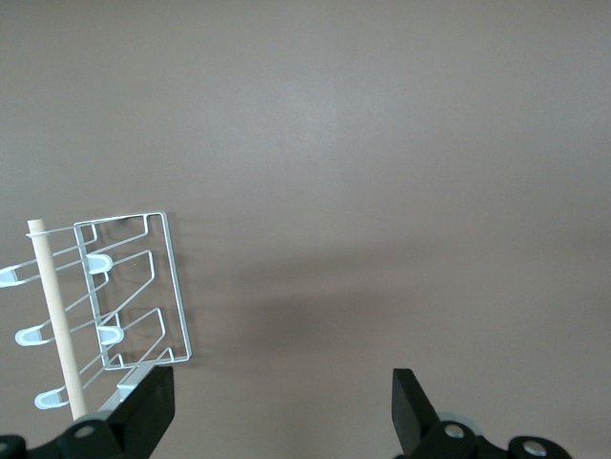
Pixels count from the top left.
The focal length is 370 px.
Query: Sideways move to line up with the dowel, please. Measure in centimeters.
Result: 26.0 cm to the left
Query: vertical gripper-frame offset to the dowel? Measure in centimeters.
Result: 5.3 cm up
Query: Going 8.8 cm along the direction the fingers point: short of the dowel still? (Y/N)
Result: Y
